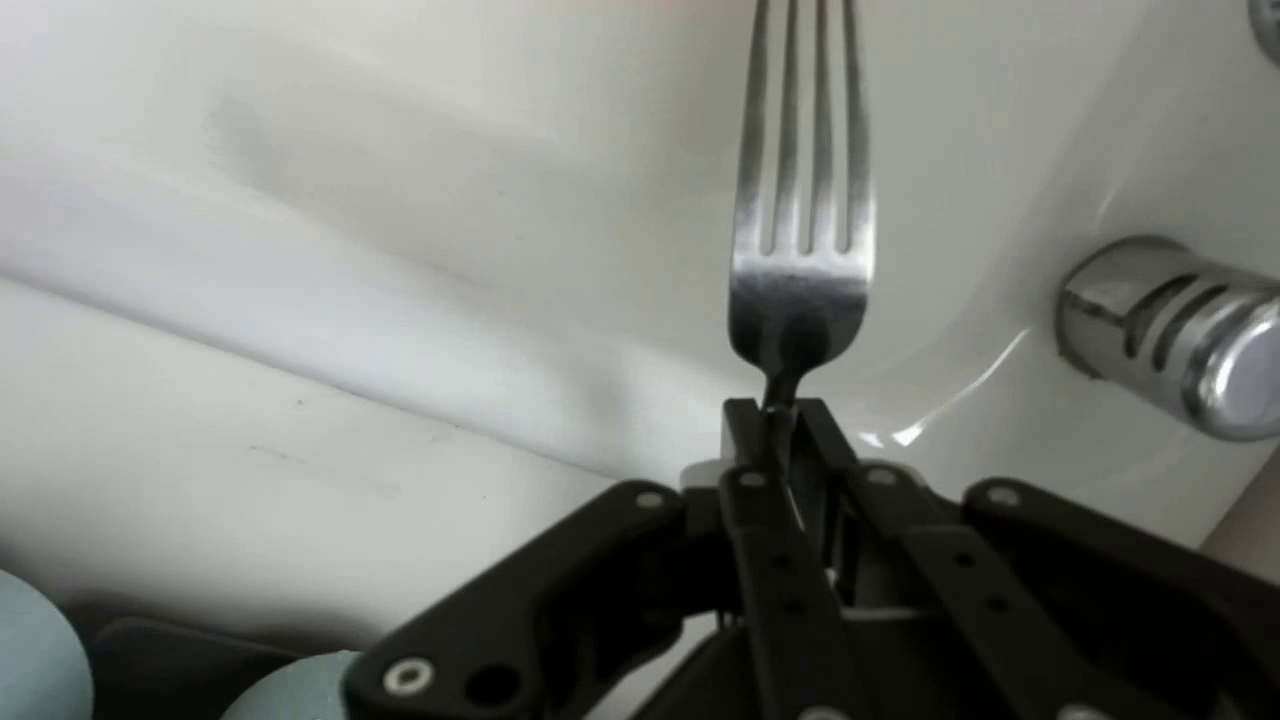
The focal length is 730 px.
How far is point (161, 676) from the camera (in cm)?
23.5
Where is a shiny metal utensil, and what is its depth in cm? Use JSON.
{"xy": [802, 281], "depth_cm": 13.6}
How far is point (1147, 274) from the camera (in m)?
0.203
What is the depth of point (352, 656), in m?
0.242
